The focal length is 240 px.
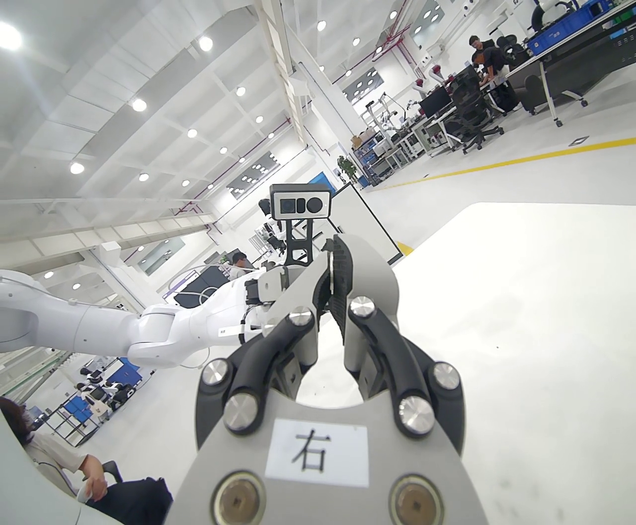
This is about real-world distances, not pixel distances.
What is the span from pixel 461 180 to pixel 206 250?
19.826 feet

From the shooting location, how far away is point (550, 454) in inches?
6.18

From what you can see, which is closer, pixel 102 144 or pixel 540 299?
pixel 540 299

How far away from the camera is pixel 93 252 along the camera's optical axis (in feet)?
15.203

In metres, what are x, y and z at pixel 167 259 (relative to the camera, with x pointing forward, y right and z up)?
(6.247, -4.130, -0.330)

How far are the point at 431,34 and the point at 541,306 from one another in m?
7.705

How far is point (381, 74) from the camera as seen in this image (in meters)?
6.140

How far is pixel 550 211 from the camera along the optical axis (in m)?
0.371

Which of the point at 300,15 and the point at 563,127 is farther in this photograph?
the point at 300,15

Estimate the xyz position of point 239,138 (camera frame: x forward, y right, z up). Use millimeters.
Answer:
(6014, -2058, 2805)

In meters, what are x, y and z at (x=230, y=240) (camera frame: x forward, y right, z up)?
(6.324, -2.385, 0.190)

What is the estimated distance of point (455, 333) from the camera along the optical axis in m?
0.324

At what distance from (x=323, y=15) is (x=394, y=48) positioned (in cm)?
280.8

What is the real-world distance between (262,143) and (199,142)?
180.4cm

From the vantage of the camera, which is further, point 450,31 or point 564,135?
point 450,31

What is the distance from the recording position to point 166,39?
8.944 feet

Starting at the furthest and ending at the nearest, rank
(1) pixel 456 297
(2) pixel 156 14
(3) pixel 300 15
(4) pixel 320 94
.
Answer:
1. (4) pixel 320 94
2. (3) pixel 300 15
3. (2) pixel 156 14
4. (1) pixel 456 297

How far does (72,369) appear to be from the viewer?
414.2 centimetres

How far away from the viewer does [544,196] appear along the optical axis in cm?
159.0

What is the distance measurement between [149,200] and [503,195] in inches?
266.09

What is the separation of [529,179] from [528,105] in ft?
7.070

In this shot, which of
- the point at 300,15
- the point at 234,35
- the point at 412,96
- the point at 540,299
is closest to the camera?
the point at 540,299

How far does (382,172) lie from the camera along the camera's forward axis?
6.570 m
